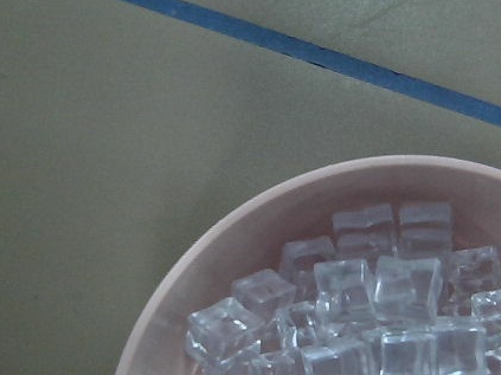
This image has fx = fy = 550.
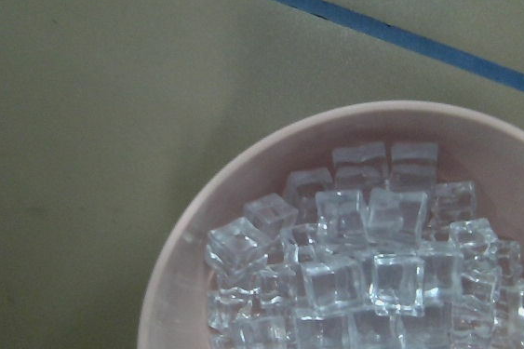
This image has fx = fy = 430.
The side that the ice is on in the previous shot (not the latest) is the right.
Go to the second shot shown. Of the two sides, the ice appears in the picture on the right.
